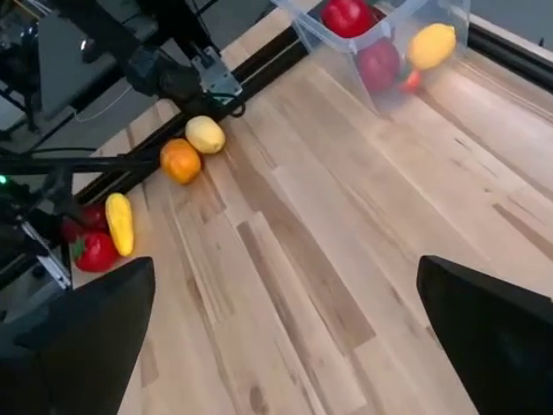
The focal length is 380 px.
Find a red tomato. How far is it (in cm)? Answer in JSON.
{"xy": [96, 255], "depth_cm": 60.0}
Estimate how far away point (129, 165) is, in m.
0.669
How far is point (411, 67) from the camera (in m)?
0.466
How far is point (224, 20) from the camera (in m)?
2.480
